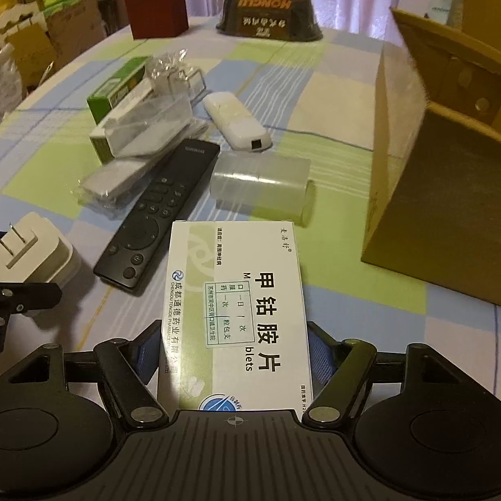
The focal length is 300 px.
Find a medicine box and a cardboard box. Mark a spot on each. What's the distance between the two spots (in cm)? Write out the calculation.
Medicine box: pixel (236, 306), depth ≈ 13.3 cm
Cardboard box: pixel (459, 200), depth ≈ 13.0 cm
Difference across the image ≈ 13.1 cm
Depth difference = 13.3 − 13.0 = 0.3 cm
Straight-line distance = √(difference across the image² + depth difference²) = √(13.1² + 0.3²) = 13.1 cm
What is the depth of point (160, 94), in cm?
29.4
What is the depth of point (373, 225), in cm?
18.8
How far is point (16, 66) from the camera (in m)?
0.788
